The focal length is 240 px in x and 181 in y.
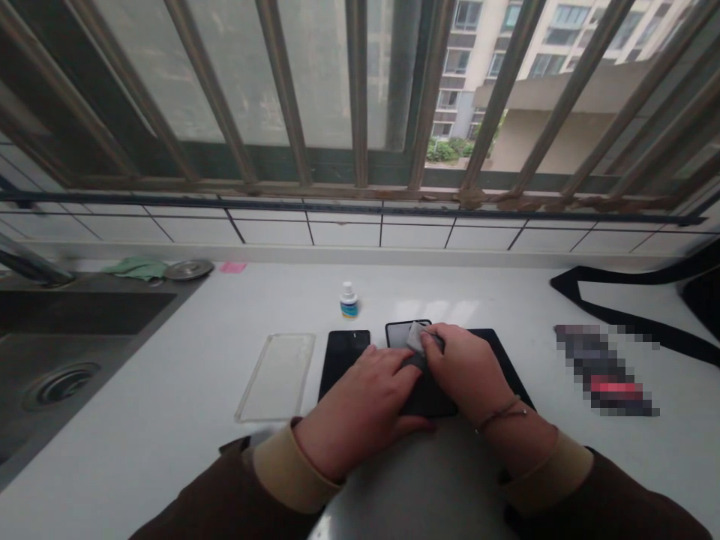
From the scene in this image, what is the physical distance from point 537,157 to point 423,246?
287 mm

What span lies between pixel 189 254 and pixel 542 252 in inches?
31.42

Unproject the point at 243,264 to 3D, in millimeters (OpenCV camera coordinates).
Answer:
(-266, -18, 590)

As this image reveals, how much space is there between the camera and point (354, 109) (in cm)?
35.3

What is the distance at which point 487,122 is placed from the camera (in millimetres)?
349

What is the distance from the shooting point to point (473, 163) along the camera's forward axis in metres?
0.398

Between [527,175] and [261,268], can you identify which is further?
[261,268]

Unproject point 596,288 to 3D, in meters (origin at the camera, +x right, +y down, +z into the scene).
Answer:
(0.489, 0.050, 0.447)

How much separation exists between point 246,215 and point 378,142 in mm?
336

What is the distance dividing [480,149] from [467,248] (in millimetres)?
255

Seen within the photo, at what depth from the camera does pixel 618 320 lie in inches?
16.43

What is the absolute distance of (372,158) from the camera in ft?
1.786

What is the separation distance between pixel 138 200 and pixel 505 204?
691mm

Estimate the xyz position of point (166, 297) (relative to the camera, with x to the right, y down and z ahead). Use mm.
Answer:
(-364, 69, 501)

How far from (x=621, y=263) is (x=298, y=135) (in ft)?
2.553

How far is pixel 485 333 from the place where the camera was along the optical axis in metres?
0.388

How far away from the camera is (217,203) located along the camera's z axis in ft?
1.584

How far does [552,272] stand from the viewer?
20.10 inches

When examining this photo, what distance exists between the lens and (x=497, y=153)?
2.258 meters
